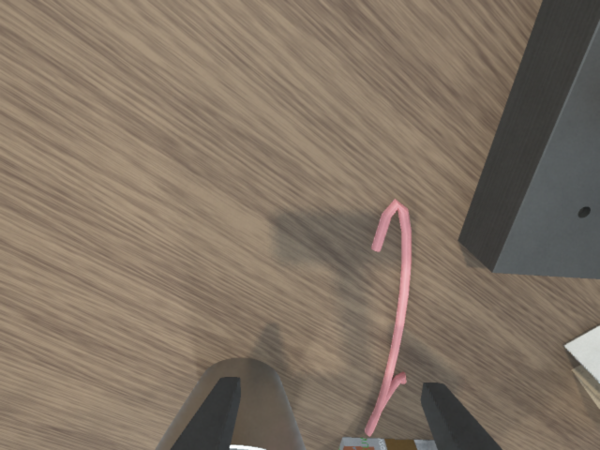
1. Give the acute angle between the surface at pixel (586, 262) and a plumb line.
90°.
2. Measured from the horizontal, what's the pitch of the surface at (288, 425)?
74°.
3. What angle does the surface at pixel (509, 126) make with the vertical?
0°.
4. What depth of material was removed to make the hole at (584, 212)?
4 millimeters.
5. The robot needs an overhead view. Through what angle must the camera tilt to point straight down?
25°.
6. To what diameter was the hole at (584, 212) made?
6 millimeters.
